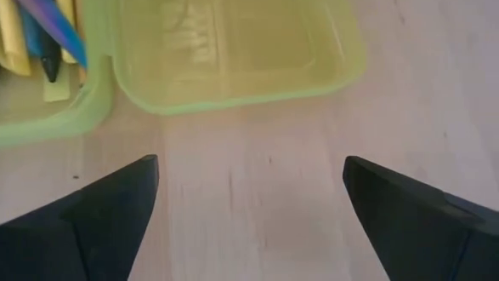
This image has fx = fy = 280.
the school supplies seen at (6, 26) lateral offset from the jaws - 13.9 cm left.
remaining stroke from fingertips to the school supplies seen at (6, 26) - 7.4 cm.
lateral and vertical TCP move to the empty lid seen at (227, 43) - 1.0 cm left; 4.4 cm up.
range to the empty lid seen at (227, 43) - 17.5 cm.
